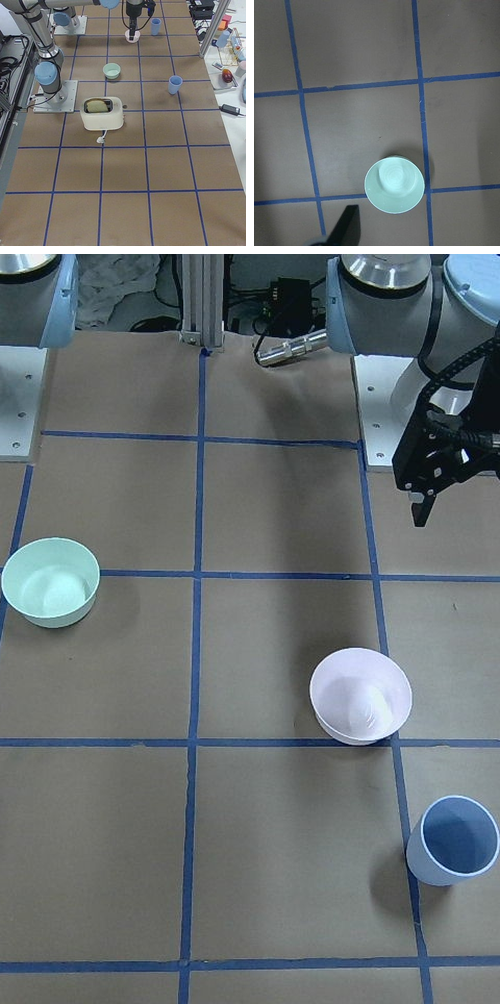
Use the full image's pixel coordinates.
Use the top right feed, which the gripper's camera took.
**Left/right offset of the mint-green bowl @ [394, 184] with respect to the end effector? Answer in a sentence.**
To be in line with the mint-green bowl @ [394, 184], the fingertips should slide 5.4 centimeters to the left.

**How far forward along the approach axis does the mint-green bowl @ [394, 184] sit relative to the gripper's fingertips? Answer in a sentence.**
The forward distance from the fingertips along the approach axis to the mint-green bowl @ [394, 184] is 34.1 centimeters.

